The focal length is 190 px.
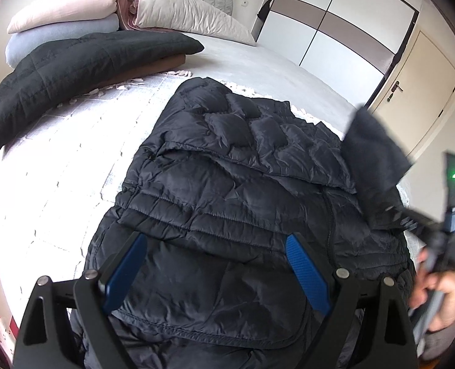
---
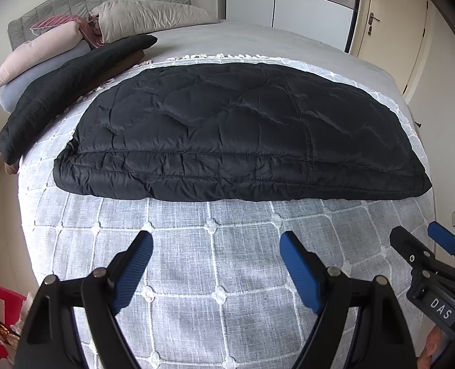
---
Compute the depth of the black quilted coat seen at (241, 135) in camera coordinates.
The camera is 7.1 inches from the black quilted coat seen at (241, 135).
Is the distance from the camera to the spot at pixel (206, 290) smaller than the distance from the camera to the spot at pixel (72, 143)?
Yes.
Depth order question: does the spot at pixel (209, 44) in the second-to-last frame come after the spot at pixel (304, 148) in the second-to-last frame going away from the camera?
Yes.
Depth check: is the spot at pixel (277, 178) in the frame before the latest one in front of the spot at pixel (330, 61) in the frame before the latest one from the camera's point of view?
Yes.
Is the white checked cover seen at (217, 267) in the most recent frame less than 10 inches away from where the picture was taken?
Yes.
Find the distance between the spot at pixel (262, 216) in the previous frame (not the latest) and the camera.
7.9 inches from the camera.
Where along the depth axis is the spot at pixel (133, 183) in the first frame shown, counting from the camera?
Somewhere near 7.3 inches.
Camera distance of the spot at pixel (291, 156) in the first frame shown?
Close to 10.6 inches.
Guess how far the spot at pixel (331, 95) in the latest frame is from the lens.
9.5 inches.
